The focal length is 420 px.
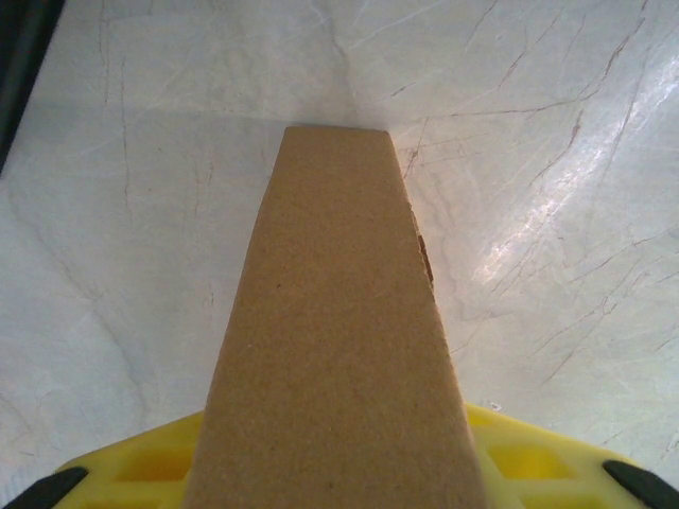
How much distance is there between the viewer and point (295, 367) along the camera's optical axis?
0.06m

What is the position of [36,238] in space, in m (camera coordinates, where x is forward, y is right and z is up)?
(0.207, -0.149, 0.009)

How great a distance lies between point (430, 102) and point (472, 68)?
1.6 centimetres

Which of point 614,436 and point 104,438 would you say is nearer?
point 614,436

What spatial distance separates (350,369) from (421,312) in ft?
0.06

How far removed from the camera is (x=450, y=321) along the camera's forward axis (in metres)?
0.20

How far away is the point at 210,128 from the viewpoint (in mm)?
158

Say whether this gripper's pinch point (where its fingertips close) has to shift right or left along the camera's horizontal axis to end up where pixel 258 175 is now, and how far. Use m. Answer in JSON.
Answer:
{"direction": "left", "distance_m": 0.032}

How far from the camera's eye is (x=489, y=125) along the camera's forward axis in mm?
143

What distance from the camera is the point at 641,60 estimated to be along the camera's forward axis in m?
0.12

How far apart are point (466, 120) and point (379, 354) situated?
0.11 metres

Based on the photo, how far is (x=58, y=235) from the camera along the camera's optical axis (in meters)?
0.20

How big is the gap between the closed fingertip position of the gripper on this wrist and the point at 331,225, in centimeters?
4.2

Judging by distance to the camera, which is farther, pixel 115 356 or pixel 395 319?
pixel 115 356

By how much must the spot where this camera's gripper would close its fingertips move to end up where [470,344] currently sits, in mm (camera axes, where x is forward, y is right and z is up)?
(115, 66, -9)

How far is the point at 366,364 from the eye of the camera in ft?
0.21

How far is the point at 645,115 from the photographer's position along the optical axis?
0.13 meters

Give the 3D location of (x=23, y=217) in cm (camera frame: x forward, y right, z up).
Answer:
(19.9, -15.0, 1.8)

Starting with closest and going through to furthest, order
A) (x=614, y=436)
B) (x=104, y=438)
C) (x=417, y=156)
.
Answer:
(x=417, y=156), (x=614, y=436), (x=104, y=438)

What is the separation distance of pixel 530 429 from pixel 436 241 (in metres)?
0.11

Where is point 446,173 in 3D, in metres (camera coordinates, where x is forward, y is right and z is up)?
(0.155, 0.042, 0.031)

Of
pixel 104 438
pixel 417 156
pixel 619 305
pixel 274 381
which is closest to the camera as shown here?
pixel 274 381

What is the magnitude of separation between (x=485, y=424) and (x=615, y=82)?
0.387 feet

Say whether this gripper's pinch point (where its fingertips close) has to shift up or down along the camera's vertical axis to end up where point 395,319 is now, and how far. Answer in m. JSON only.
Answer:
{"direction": "up", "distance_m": 0.024}

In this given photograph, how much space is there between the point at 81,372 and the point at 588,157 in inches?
12.30

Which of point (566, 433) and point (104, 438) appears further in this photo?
point (104, 438)

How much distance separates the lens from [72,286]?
0.23 m
